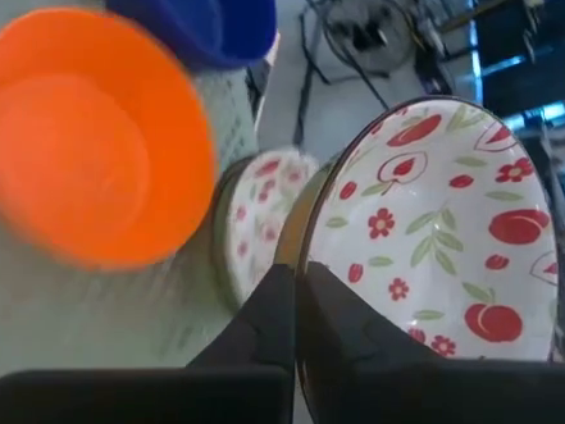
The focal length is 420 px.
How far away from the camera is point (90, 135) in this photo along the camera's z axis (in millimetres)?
210

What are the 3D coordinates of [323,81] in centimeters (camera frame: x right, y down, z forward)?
(22.5, -73.0, 233.8)

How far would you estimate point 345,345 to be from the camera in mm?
66

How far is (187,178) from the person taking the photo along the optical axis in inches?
8.44

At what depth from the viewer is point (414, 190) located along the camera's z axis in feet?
0.547

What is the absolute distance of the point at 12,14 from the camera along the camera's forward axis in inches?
7.71

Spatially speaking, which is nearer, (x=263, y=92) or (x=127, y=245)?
(x=127, y=245)

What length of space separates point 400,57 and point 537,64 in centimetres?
211.0

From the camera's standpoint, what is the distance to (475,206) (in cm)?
17.2

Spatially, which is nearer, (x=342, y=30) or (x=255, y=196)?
(x=255, y=196)

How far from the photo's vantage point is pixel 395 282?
0.169m

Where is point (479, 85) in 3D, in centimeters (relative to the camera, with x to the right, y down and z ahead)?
(186.9, -120.7, 405.9)

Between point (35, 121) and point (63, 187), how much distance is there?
0.112ft

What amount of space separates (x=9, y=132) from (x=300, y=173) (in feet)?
0.531

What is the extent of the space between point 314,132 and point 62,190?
6.718 feet

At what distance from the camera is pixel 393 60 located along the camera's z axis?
2.430m

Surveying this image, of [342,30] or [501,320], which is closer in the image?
[501,320]

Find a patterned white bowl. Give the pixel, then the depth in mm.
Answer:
(440, 235), 175 mm
